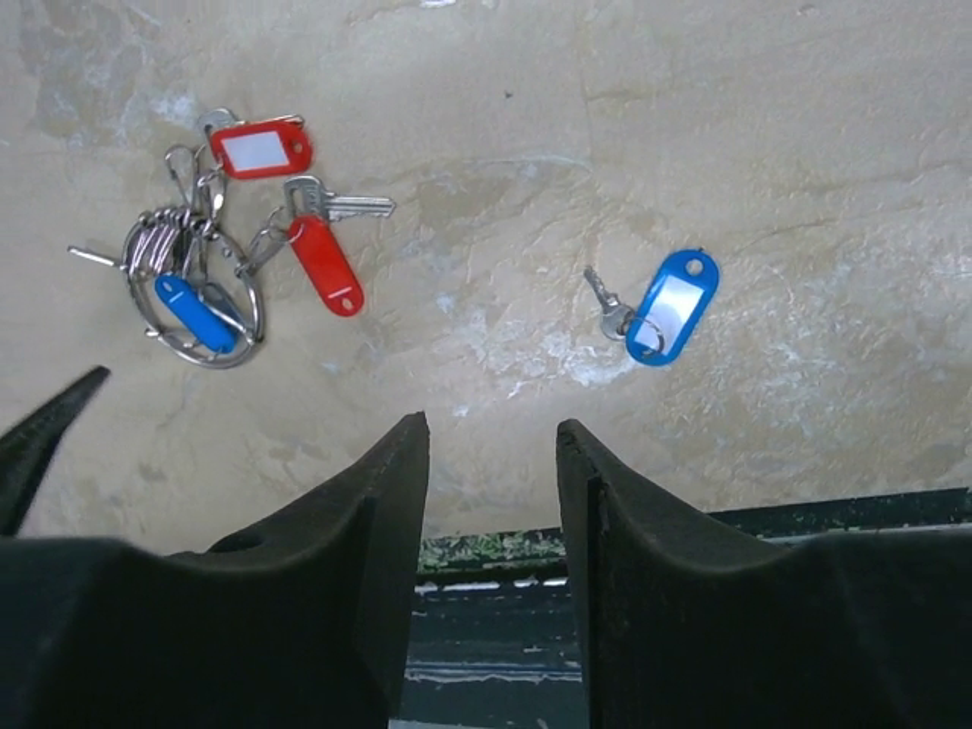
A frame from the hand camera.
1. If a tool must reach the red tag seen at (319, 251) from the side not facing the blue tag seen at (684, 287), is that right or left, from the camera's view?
Left
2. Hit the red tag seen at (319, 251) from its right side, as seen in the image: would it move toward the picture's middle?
No
